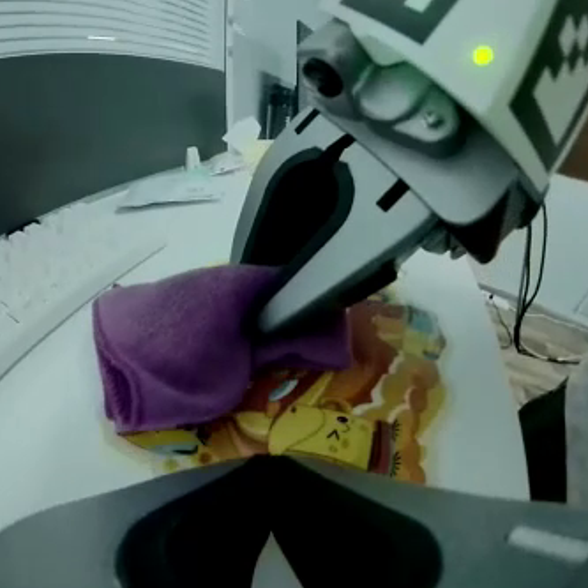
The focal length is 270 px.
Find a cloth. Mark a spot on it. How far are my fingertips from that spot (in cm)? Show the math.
Where the fingertips would meet: at (286, 451), depth ≈ 11.0 cm
Cloth: at (175, 352), depth ≈ 12.3 cm
Ahead = object depth - fingertip depth = 12.3 - 11.0 = 1.3 cm
Right of the fingertips ≈ -5.2 cm
Down from the fingertips ≈ -4.2 cm
Distance = √(ahead² + right² + down²) = √(1.3² + (-5.2)² + (-4.2)²) = 6.8 cm
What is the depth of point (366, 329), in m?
0.184
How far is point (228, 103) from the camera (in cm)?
63.4
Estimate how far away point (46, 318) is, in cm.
16.0
